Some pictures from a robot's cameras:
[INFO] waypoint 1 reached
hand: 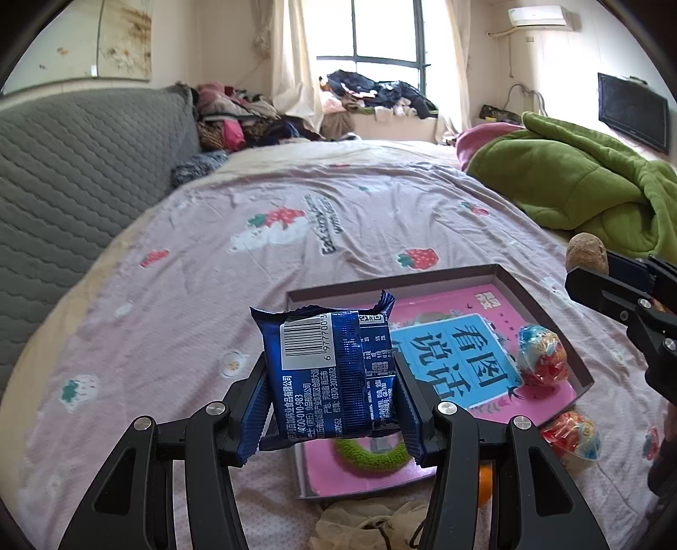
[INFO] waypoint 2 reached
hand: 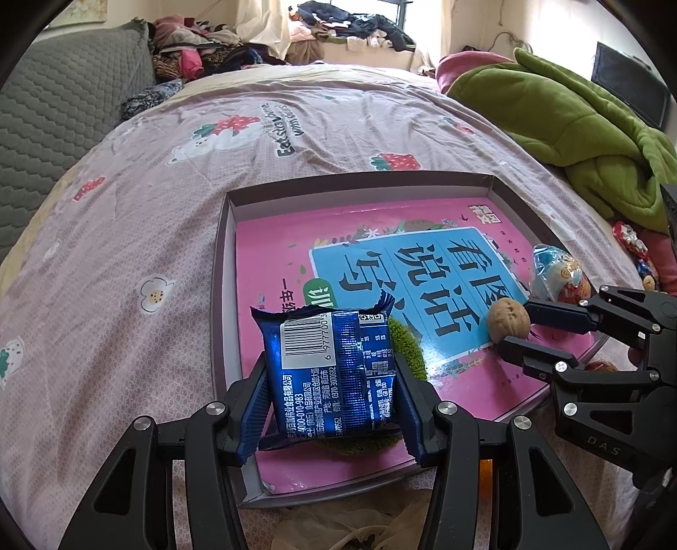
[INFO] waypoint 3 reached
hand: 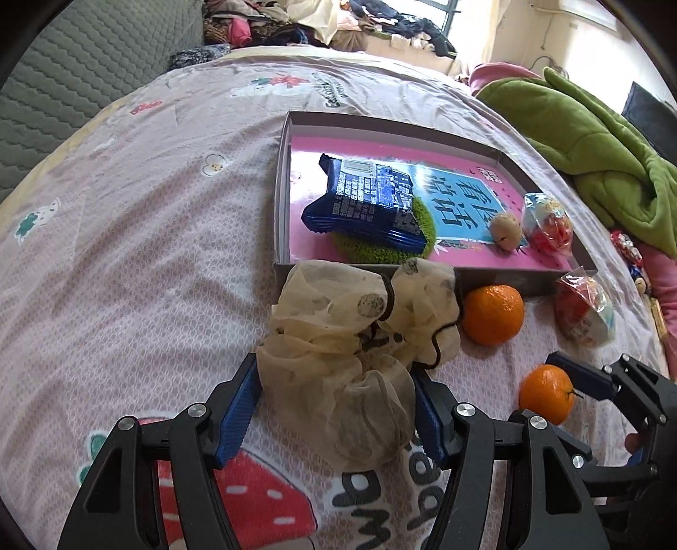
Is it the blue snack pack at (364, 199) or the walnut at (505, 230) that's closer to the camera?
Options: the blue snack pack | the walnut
the blue snack pack

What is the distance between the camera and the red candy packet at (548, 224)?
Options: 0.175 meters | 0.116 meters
0.175 meters

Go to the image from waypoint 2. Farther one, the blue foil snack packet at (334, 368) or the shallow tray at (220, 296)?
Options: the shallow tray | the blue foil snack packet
the shallow tray

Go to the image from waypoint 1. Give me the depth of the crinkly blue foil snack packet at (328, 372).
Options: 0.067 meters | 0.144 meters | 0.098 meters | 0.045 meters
0.098 meters

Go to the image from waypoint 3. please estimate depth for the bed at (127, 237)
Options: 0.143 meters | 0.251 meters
0.143 meters

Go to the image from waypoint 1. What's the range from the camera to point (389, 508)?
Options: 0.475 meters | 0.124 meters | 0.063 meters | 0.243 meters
0.124 meters

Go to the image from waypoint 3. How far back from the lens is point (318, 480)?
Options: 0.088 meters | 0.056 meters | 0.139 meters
0.088 meters

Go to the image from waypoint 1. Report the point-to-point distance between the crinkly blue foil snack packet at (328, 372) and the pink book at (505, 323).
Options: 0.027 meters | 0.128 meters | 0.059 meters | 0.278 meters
0.278 meters

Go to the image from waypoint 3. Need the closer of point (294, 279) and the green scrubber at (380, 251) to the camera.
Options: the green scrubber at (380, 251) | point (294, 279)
point (294, 279)

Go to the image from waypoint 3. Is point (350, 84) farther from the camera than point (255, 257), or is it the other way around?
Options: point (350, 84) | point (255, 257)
point (350, 84)

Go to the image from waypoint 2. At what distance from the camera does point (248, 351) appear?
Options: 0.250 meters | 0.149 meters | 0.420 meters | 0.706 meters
0.149 meters

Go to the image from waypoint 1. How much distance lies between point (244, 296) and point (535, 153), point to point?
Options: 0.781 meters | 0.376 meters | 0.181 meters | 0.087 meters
0.781 meters

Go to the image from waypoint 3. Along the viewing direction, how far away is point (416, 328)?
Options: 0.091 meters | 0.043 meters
0.091 meters

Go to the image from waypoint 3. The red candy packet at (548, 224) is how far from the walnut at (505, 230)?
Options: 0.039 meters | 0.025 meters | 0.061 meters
0.061 meters

